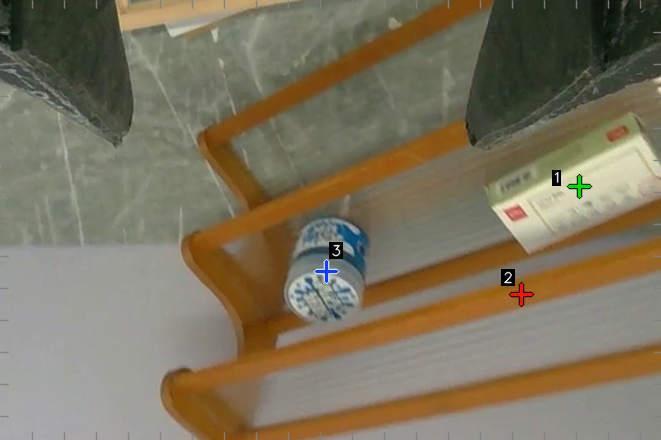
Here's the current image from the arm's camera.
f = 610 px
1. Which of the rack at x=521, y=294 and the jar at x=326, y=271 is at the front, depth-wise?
rack
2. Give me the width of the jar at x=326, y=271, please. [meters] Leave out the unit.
0.062
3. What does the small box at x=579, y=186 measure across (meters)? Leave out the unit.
0.060
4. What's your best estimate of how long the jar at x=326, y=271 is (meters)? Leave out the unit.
0.089
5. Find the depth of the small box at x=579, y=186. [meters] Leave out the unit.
0.424
